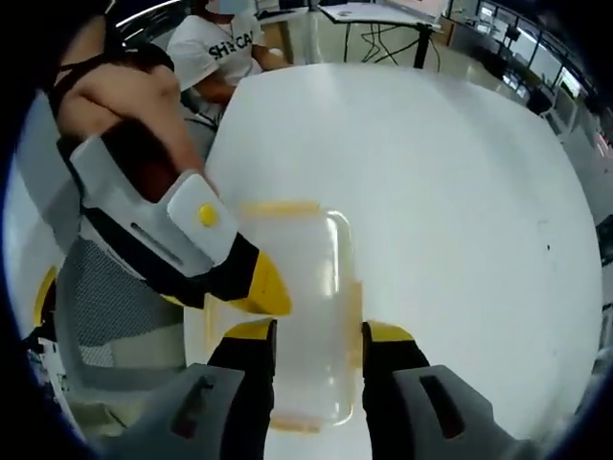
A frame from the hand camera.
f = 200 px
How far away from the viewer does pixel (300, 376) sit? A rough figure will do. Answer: ~17 centimeters.
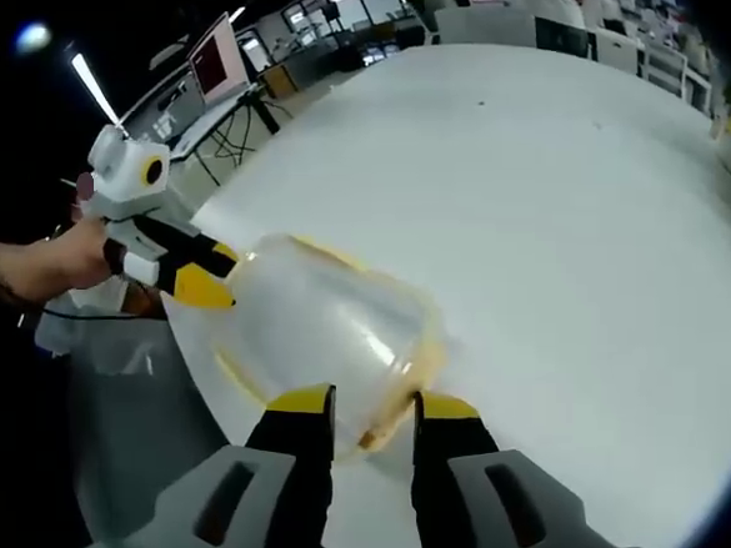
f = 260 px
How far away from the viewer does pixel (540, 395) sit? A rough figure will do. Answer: ~14 centimeters.
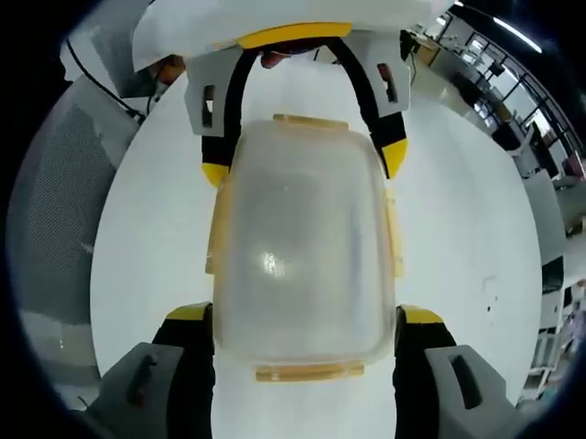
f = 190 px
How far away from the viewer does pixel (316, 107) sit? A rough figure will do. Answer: ~25 centimeters.
